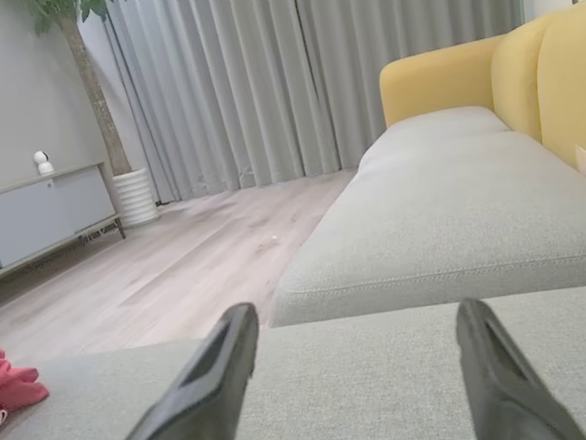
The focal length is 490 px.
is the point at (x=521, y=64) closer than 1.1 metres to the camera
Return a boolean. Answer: False
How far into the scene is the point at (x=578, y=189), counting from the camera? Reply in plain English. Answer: That's 0.8 metres.
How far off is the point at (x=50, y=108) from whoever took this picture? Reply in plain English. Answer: 3.4 metres or so.
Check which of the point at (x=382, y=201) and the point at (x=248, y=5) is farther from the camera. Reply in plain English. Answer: The point at (x=248, y=5) is the more distant one.
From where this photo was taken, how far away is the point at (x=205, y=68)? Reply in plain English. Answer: Its depth is about 4.0 metres.
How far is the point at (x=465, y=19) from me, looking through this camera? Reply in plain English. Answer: The depth is 3.4 metres.
